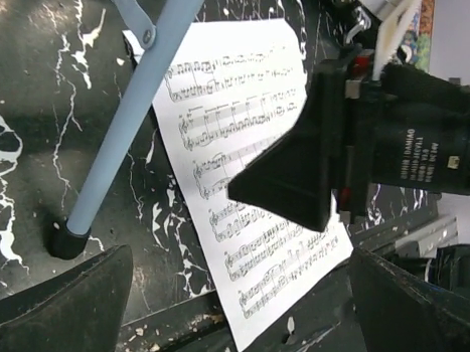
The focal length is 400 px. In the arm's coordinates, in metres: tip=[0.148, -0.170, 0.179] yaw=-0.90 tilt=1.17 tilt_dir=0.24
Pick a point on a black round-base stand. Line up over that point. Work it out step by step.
Black round-base stand: pixel (65, 246)
Spot straight below the gripper: (67, 256)
Error right in the image ≈ -0.009 m
Error up in the image ≈ 0.006 m
Image right, in the arm's axes = (cos(yaw), sin(yaw)) = (cos(-0.90), sin(-0.90)) = (0.622, -0.783)
Image up, in the arm's axes = (-sin(yaw), cos(yaw)) = (0.783, 0.622)
Move = error right * image right + error up * image up = -0.009 * (0.622, -0.783) + 0.006 * (0.783, 0.622) = (-0.001, 0.011) m
Goal = tip + move = (0.148, -0.170) + (-0.001, 0.011) = (0.147, -0.159) m
Distance to move = sqrt((-0.001)^2 + 0.011^2) = 0.011 m
Already lined up (within 0.02 m)? 0.011 < 0.02, so yes
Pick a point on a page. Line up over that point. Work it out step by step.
Page: pixel (230, 94)
Spot straight below the gripper: (67, 256)
Error right in the image ≈ 0.141 m
Error up in the image ≈ 0.155 m
Image right, in the arm's axes = (cos(yaw), sin(yaw)) = (cos(-0.90), sin(-0.90)) = (0.622, -0.783)
Image up, in the arm's axes = (-sin(yaw), cos(yaw)) = (0.783, 0.622)
Move = error right * image right + error up * image up = 0.141 * (0.622, -0.783) + 0.155 * (0.783, 0.622) = (0.209, -0.014) m
Goal = tip + move = (0.148, -0.170) + (0.209, -0.014) = (0.357, -0.184) m
Distance to move = sqrt(0.209^2 + (-0.014)^2) = 0.209 m
Already lined up (within 0.02 m)? 0.209 >= 0.02, so no
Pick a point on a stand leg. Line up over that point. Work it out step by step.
Stand leg: pixel (157, 55)
Spot straight below the gripper: (67, 256)
Error right in the image ≈ -0.016 m (measured in the arm's xy plane; from this camera angle, the point appears right of the landing spot)
Error up in the image ≈ 0.089 m
Image right, in the arm's axes = (cos(yaw), sin(yaw)) = (cos(-0.90), sin(-0.90)) = (0.622, -0.783)
Image up, in the arm's axes = (-sin(yaw), cos(yaw)) = (0.783, 0.622)
Move = error right * image right + error up * image up = -0.016 * (0.622, -0.783) + 0.089 * (0.783, 0.622) = (0.060, 0.068) m
Goal = tip + move = (0.148, -0.170) + (0.060, 0.068) = (0.208, -0.102) m
Distance to move = sqrt(0.060^2 + 0.068^2) = 0.091 m
Already lined up (within 0.02 m)? 0.091 >= 0.02, so no
